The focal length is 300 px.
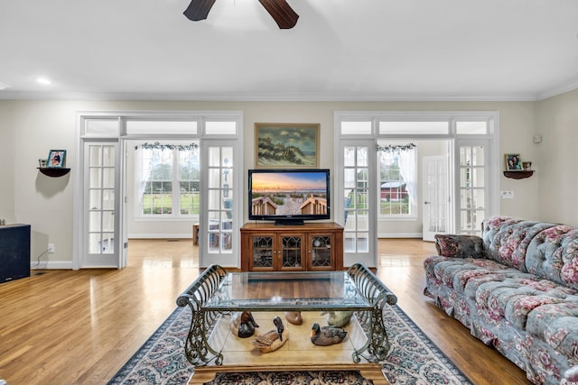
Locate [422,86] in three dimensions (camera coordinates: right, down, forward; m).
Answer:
(1.80, -1.44, 4.00)

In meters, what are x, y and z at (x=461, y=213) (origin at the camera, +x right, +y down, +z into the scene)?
(2.59, 0.31, 4.45)

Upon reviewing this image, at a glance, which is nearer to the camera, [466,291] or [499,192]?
[466,291]

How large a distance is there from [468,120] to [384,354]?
13.1ft

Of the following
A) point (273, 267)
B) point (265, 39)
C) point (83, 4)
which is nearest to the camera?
point (83, 4)

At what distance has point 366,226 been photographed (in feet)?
14.6

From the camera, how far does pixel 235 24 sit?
8.39 ft

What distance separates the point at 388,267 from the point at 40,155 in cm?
535

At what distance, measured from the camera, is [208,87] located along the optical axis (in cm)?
406

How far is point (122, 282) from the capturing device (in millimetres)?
3730

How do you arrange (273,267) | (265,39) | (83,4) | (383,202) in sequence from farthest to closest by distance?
(383,202)
(273,267)
(265,39)
(83,4)

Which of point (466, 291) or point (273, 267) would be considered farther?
point (273, 267)

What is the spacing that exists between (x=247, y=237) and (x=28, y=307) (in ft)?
7.57

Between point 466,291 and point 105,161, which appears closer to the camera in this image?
point 466,291

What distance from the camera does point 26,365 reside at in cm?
197

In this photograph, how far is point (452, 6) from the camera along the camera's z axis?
90.7 inches

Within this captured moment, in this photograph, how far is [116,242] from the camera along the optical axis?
4375 millimetres

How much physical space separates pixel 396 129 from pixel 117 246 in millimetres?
4581

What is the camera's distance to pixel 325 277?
259cm

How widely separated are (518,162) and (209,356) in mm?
4779

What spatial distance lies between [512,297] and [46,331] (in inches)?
139

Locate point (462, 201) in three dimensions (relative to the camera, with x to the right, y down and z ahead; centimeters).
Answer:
(261, 14, 445)

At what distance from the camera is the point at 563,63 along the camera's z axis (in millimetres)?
3330
